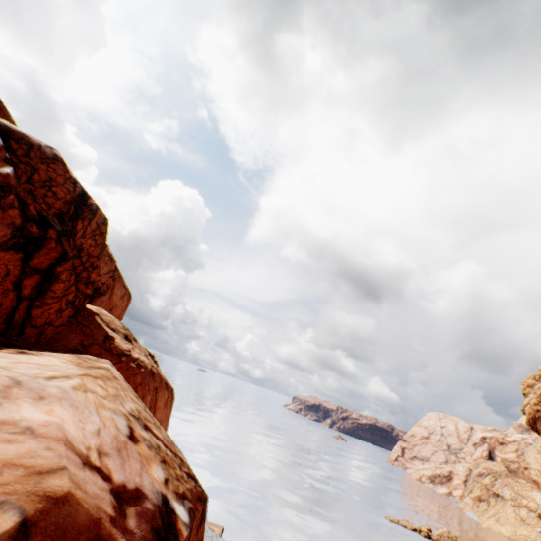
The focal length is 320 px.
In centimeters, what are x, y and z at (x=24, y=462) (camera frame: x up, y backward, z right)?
(-234, -366, -299)

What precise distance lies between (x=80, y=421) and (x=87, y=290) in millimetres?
13500

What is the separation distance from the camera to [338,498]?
59639 mm

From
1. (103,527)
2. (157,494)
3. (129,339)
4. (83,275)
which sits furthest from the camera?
(129,339)

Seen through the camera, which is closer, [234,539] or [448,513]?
[234,539]

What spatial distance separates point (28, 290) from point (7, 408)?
9516mm

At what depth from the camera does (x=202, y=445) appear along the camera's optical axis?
63864 mm

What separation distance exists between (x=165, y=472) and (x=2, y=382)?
337cm

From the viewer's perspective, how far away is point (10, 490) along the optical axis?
326 cm

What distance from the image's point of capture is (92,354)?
635 inches

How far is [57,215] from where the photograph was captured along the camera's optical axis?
12.9 m

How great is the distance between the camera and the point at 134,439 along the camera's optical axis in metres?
6.18

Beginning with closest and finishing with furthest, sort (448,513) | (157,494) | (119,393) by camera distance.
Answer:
(157,494), (119,393), (448,513)

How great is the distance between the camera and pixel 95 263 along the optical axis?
17183 mm

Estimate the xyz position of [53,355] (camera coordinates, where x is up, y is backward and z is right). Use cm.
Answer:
(-223, -801, -563)

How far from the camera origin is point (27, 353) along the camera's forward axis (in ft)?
24.4

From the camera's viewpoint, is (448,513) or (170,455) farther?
(448,513)

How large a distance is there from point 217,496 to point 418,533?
39617 millimetres

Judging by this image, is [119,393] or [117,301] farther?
[117,301]

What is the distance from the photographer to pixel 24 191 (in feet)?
38.7

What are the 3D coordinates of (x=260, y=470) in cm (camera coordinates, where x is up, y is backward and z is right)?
(-4002, -6055, -200)

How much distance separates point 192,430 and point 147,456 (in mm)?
78699

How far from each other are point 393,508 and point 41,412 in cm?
8303
